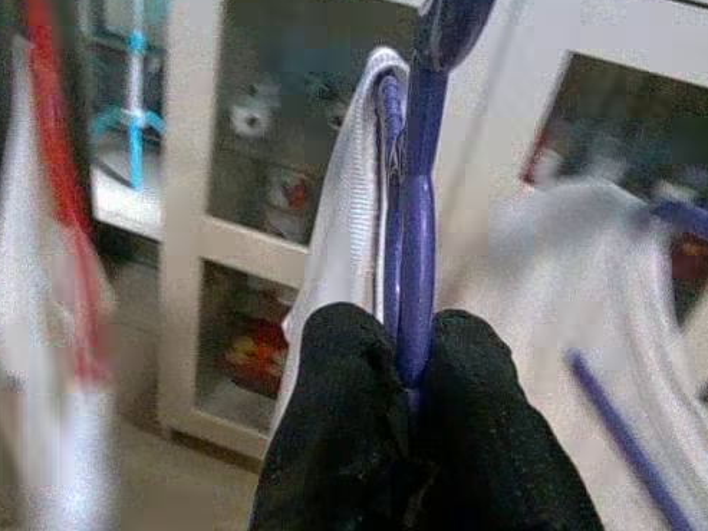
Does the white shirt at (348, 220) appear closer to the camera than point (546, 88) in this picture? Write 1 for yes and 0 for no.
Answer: 1
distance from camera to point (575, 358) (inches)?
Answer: I'd say 7.9 in.
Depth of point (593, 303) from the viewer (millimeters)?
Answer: Approximately 200 mm.
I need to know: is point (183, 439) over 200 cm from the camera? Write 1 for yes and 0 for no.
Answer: 0
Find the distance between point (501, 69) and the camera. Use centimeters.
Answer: 56.7 cm, roughly.
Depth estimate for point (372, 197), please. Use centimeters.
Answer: Close to 12.4 cm.
